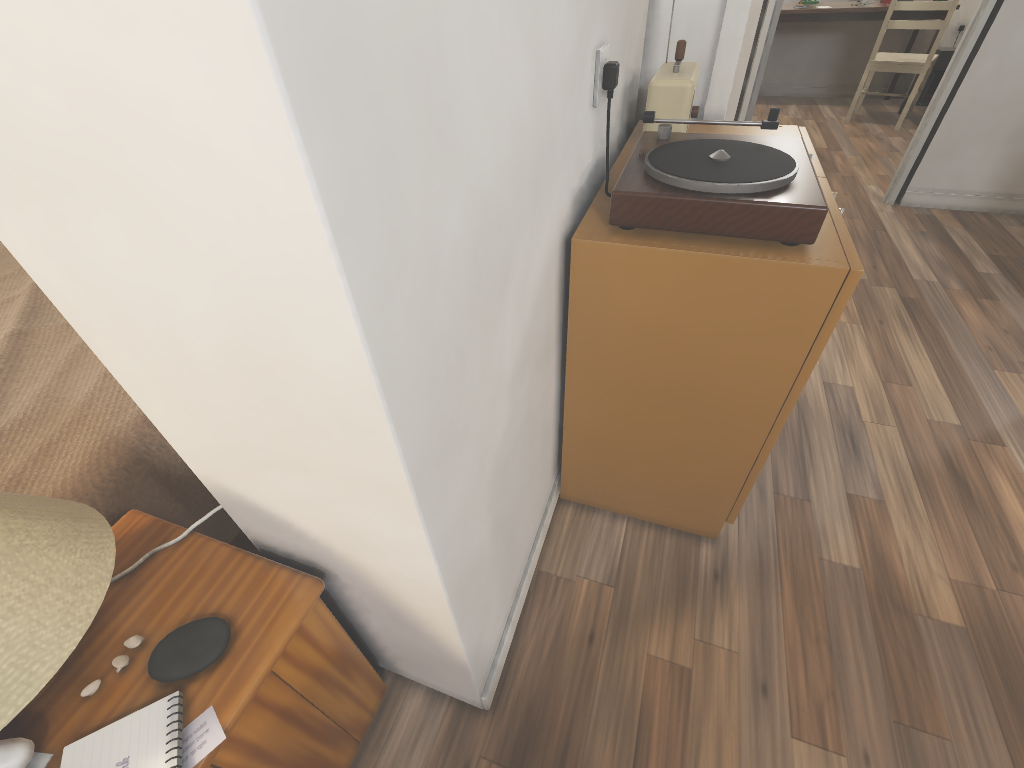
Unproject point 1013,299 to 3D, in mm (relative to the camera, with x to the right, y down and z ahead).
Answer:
(2112, -356, 1936)

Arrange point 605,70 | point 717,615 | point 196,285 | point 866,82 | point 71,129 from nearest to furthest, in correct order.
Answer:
point 71,129 < point 196,285 < point 605,70 < point 717,615 < point 866,82

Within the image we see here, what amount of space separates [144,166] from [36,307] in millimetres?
1364

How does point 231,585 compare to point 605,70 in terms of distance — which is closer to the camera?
point 231,585

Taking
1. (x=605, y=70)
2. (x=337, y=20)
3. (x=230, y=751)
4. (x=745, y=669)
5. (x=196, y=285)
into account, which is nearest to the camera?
(x=337, y=20)

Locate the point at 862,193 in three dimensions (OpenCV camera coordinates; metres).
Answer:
(2.164, -1.176, 2.839)

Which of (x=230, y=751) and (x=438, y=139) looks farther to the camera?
(x=230, y=751)

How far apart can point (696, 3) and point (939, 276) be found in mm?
1806

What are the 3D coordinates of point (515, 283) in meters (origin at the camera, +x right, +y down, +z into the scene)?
(0.005, -0.131, 0.600)

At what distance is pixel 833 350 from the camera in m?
1.744

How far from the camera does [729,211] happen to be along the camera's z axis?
71.9cm

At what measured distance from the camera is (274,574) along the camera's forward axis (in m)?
0.660

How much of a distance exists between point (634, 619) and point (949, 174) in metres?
3.073

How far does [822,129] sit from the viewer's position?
388.2 centimetres

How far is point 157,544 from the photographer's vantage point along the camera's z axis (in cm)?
70.5

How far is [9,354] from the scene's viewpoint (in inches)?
40.27

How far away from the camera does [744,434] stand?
0.943 metres

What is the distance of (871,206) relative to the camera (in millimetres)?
2691

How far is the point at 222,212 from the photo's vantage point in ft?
0.912

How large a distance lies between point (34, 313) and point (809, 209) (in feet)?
5.658

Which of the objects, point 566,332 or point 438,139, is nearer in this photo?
point 438,139

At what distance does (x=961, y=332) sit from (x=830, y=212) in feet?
4.996

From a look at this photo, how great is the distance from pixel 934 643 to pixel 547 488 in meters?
0.897
